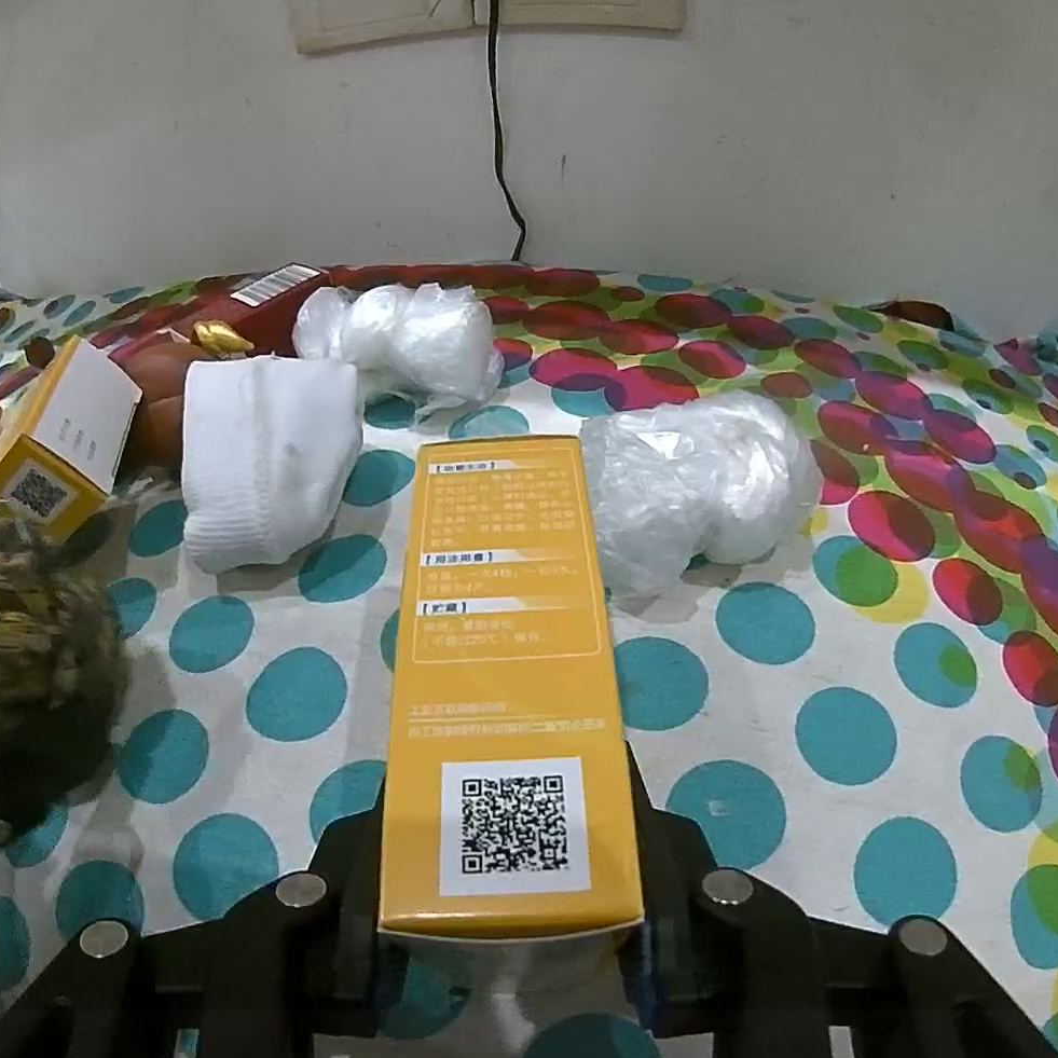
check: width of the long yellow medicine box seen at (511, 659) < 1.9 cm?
no
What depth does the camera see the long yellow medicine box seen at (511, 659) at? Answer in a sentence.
The long yellow medicine box seen at (511, 659) is at a depth of 9.0 cm.
